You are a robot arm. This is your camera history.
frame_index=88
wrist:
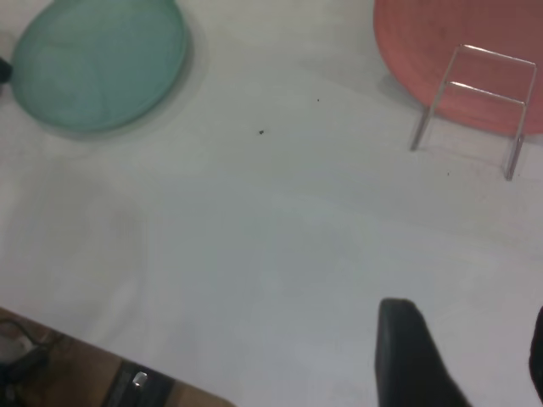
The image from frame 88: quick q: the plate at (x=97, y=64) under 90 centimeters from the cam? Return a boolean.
True
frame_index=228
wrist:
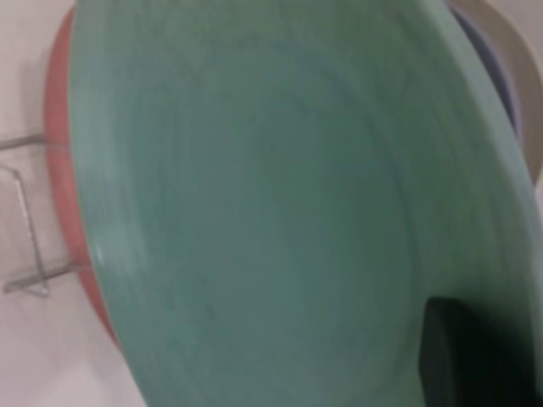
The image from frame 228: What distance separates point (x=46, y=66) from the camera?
About 34.7 centimeters.
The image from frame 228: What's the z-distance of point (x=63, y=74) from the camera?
30.9 centimeters.
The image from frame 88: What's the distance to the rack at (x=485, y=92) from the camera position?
Close to 46.7 centimeters.
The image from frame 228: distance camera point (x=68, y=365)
35.6 centimeters or so.
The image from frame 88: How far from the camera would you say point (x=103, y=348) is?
46.2 centimeters, roughly.
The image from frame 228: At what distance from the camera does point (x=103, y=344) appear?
Depth: 37.0 centimeters.
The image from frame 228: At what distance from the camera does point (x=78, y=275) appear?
The depth is 35.7 centimeters.
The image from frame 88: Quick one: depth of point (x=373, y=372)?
Somewhere near 41.3 centimeters.
